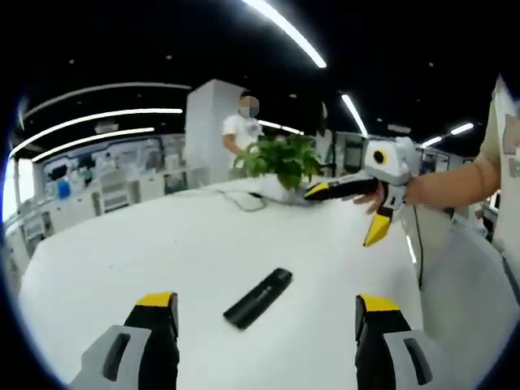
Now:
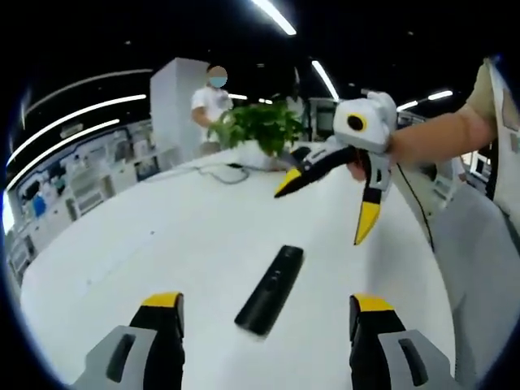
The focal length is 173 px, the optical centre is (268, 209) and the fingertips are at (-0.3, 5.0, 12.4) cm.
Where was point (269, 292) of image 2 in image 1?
[256, 299]
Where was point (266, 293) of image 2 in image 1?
[254, 300]
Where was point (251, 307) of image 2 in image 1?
[239, 307]
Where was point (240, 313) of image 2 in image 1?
[230, 309]
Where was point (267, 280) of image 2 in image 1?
[257, 291]
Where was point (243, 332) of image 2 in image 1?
[228, 325]
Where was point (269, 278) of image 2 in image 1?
[258, 289]
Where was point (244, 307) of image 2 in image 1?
[234, 306]
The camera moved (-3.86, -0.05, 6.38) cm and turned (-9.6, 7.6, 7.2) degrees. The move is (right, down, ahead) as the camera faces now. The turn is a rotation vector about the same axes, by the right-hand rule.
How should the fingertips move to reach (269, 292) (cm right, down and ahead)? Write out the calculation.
Same point in image 1: (256, 299)
Lens distortion: small
Corrected for the turn = (256, 299) rotated by (9.6, -7.6, -7.2) degrees = (243, 268)
Disparity in x = 243 - 269 = -26 px
Pixels from centre = 243 - 268 = -25 px
Depth = (focal length · move right - pixels from centre · move ahead) / disparity = (173 · (-3.86) - (-25) · 6.38) / (-26) = (-667.78 - (-159.5)) / (-26) = -508.28 / (-26) = 19.5 cm
Right of the camera ≈ 0.1 cm
Down from the camera ≈ 10.2 cm
Offset = (right, down, depth) - fingertips = (0.1, 10.2, 19.5) - (-0.3, 5.0, 12.4) = (0.4, 5.2, 7.1) cm
Between the fingers? no
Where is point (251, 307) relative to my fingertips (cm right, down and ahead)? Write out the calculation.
Same point in image 1: (239, 307)
Lens distortion: too large to triangulate
Estimated depth ≈ 17.7 cm
Right of the camera ≈ -2.0 cm
Down from the camera ≈ 11.4 cm
Offset = (right, down, depth) - fingertips = (-2.0, 11.4, 17.7) - (-0.3, 5.0, 12.4) = (-1.7, 6.4, 5.3) cm
Between the fingers? no
